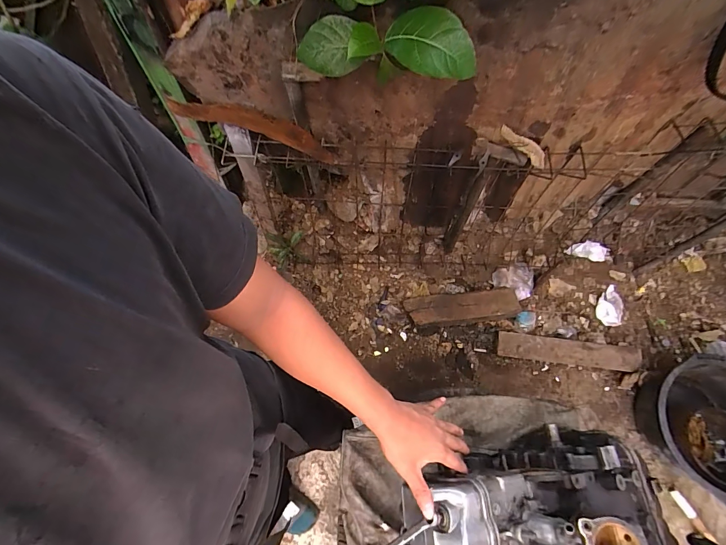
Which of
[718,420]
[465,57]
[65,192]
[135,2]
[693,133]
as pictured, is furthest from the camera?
[718,420]

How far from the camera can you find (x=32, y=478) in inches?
5.91

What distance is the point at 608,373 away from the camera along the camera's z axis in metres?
1.330

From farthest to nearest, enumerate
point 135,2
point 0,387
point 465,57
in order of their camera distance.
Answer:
point 135,2 > point 465,57 > point 0,387

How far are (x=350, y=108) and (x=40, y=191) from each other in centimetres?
80.5

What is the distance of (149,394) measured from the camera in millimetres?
200

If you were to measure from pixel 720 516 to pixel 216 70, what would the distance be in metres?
1.987

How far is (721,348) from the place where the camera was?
136.6cm

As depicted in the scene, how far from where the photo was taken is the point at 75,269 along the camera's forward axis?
0.167 meters

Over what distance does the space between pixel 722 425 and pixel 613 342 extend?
0.387m

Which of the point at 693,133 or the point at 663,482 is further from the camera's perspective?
the point at 663,482

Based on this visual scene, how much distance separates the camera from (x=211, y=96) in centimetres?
82.9

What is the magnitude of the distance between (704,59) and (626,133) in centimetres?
20.9

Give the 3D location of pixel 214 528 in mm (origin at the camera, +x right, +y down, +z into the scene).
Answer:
(-120, 207, 277)

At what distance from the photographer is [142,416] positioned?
0.641 ft

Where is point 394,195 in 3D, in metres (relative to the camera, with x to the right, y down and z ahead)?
(0.108, -0.263, 1.168)

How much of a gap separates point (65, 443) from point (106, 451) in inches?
0.89

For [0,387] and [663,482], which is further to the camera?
[663,482]

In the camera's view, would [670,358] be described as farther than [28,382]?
Yes

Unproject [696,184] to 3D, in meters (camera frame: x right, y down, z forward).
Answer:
(1.110, -0.293, 1.142)

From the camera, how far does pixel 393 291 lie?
4.705 feet

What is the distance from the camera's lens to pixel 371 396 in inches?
17.12

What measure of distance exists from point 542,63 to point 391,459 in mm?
813
